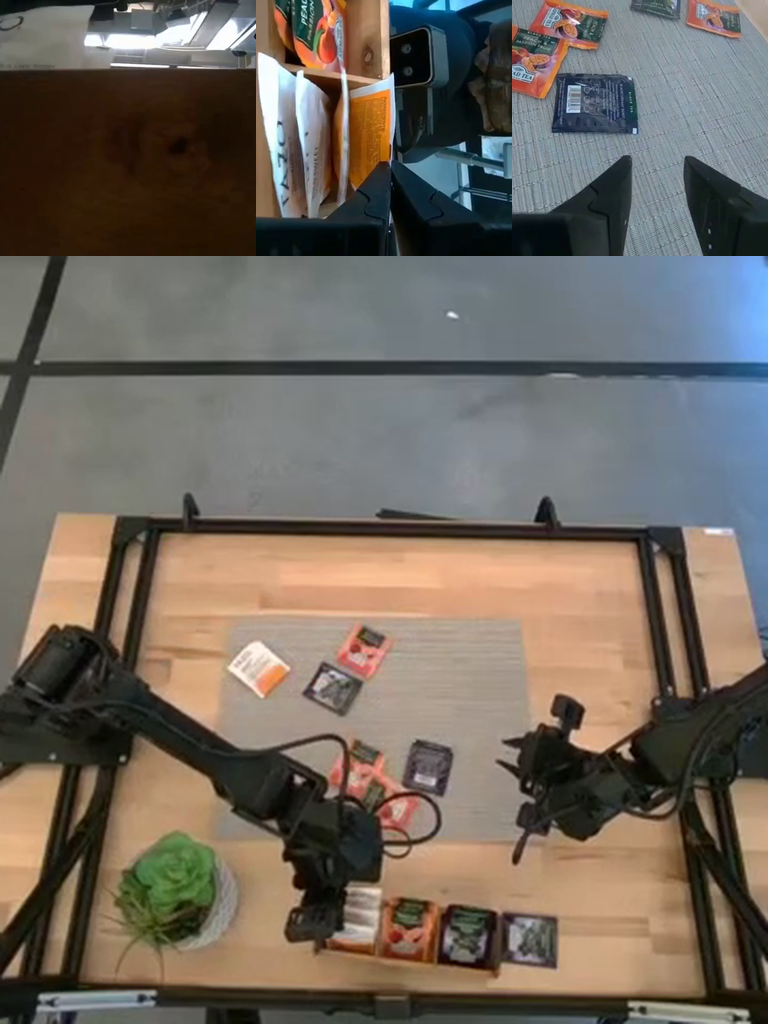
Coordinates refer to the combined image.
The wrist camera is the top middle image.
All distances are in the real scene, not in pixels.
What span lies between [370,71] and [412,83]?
50 millimetres

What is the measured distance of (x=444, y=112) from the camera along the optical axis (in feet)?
2.098

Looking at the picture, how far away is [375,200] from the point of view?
0.066 m

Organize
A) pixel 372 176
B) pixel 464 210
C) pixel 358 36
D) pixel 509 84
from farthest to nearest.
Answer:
1. pixel 509 84
2. pixel 358 36
3. pixel 372 176
4. pixel 464 210

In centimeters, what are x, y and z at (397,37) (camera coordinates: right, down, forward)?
(1.1, -7.7, 19.9)

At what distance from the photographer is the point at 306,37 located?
0.124 metres

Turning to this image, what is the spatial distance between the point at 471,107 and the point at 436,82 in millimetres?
493

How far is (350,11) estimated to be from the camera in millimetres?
172

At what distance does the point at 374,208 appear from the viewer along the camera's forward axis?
0.201ft

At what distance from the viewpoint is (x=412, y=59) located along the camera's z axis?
0.640ft

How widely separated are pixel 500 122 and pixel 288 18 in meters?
0.571

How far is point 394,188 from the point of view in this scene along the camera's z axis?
0.082 metres

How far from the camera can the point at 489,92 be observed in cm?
57.4

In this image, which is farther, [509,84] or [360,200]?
[509,84]

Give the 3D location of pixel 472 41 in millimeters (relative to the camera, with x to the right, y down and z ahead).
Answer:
(220, -217, 603)

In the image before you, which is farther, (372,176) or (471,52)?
(471,52)

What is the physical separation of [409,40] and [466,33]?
47.2cm

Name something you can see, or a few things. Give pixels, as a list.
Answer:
- white-and-orange tea sachet (369, 135)
